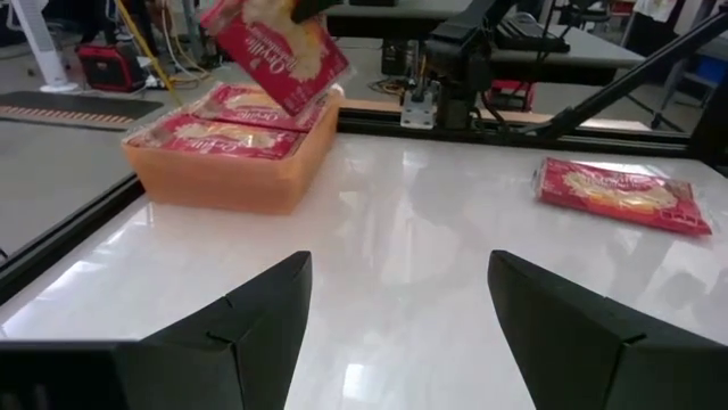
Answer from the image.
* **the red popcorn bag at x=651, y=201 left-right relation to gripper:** right
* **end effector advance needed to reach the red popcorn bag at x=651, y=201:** 28.4 cm
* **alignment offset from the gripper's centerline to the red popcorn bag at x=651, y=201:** 30.1 cm right, 7.4 cm down
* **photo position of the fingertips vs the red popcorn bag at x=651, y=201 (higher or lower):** lower
